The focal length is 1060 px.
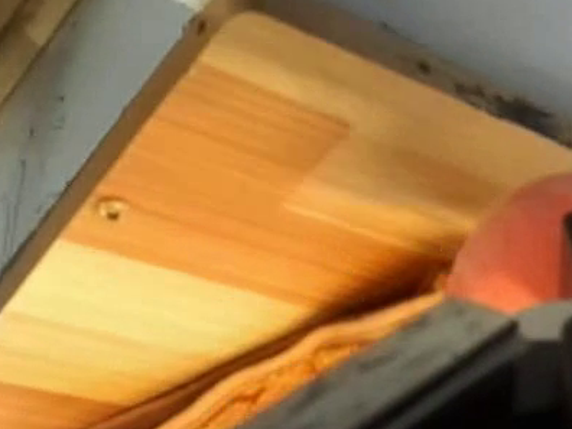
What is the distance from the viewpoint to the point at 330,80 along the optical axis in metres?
0.203

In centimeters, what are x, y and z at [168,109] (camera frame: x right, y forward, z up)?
(-2.2, 20.7, 2.0)

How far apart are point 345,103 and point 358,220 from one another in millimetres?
38

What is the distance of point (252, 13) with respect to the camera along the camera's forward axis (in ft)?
0.618

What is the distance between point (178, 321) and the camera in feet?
0.862

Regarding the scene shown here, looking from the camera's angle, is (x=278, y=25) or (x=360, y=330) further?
(x=360, y=330)

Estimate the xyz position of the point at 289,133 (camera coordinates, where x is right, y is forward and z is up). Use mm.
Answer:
(1, 215, 16)

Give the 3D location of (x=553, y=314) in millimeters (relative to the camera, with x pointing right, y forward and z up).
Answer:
(36, 141, -14)

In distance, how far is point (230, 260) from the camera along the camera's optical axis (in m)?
0.246

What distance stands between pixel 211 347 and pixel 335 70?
97mm

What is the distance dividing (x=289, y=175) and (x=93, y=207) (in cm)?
4.1

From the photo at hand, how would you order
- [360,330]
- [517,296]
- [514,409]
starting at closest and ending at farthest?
1. [514,409]
2. [517,296]
3. [360,330]

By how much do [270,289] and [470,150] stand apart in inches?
2.46

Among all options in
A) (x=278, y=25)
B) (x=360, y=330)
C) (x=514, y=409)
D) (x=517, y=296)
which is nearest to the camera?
(x=514, y=409)

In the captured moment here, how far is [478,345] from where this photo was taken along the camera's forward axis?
0.389 ft

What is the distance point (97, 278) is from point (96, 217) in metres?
0.021

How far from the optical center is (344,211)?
9.25 inches

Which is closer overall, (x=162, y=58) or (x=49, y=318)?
(x=162, y=58)

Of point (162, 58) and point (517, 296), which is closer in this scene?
point (517, 296)

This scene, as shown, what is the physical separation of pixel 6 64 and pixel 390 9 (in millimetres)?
121

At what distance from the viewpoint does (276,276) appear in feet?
0.828

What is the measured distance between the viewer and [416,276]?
256 millimetres

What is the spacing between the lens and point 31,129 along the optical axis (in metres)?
0.274
